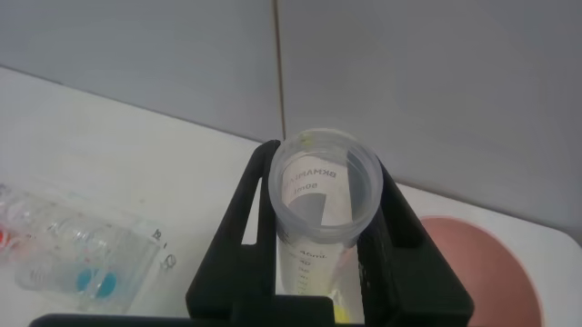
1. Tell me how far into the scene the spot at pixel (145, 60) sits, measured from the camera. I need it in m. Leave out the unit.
0.349
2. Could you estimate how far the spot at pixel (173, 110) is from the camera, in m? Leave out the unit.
0.434
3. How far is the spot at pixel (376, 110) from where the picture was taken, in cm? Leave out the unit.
29.1
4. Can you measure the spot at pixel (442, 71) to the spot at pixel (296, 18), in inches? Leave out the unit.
4.7
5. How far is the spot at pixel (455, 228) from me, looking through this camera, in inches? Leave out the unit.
12.1
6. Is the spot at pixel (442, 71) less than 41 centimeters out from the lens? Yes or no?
Yes
